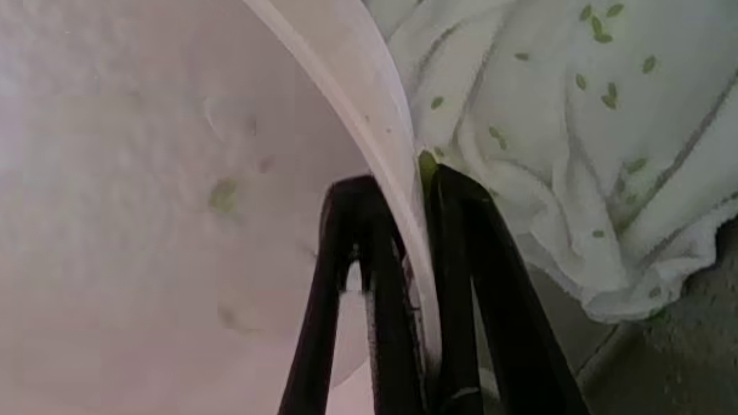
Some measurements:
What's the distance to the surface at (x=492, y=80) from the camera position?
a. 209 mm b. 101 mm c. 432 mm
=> c
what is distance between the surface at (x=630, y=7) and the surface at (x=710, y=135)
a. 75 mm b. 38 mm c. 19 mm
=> a
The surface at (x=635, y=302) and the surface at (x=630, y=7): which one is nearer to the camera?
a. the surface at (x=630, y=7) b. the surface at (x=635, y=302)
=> a
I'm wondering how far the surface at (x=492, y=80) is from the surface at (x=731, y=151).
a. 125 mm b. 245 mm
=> a
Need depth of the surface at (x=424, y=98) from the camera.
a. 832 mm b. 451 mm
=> b
